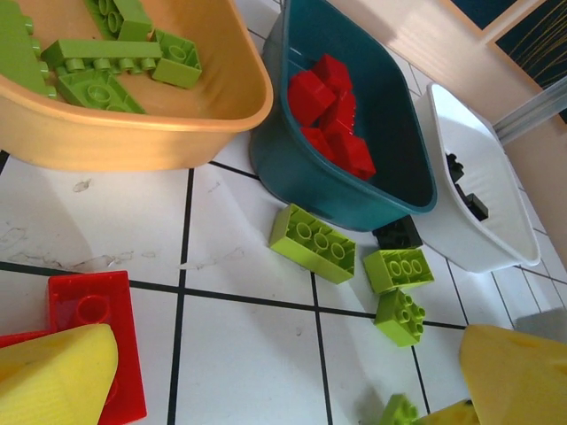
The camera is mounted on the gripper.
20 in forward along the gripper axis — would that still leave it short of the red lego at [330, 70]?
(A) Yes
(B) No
(B)
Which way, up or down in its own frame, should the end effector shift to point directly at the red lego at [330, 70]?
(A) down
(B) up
(B)
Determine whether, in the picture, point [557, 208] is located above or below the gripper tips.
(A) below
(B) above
(B)
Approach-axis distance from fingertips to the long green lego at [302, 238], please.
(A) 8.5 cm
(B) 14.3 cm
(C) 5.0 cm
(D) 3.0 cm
(B)
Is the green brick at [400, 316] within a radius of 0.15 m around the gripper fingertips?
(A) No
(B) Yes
(A)
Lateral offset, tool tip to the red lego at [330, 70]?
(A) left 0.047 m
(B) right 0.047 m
(B)
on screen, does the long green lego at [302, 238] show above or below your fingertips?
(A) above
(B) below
(A)
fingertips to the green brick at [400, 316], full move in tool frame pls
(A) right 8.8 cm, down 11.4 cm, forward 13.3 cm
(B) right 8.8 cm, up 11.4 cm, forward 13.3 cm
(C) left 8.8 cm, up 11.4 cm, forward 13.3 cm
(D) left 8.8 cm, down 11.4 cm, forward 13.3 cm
(A)
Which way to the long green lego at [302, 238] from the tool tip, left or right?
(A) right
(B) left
(A)
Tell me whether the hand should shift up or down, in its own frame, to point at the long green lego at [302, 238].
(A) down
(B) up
(A)
